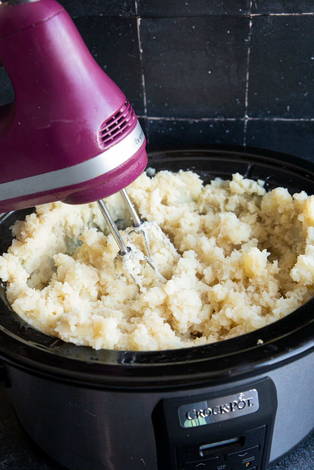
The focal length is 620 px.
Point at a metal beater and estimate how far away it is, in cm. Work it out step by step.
Position in the image: (137, 228)
Edges: (120, 191), (159, 276)
Apparent size = √((159 − 120)² + (276 − 191)²) = 94 px
Actual size ≈ 9.1 cm
Depth = focal length × actual size / apparent size = 620 × 9.1 / 94 = 60.0 cm
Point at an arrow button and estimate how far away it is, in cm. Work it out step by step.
Position in the image: (244, 455)
Edges: (225, 459), (258, 452)
Apparent size = √((258 − 225)² + (459 − 452)²) = 34 px
Actual size ≈ 2.9 cm
Depth = focal length × actual size / apparent size = 620 × 2.9 / 34 = 52.9 cm
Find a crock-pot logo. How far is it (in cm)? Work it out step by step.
Position in the image: (218, 409)
Edges: (179, 418), (258, 399)
Apparent size = √((258 − 179)² + (418 − 399)²) = 81 px
Actual size ≈ 6.7 cm
Depth = focal length × actual size / apparent size = 620 × 6.7 / 81 = 51.3 cm
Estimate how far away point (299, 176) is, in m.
0.696
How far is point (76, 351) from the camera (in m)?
0.524
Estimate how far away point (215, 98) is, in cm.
76.5
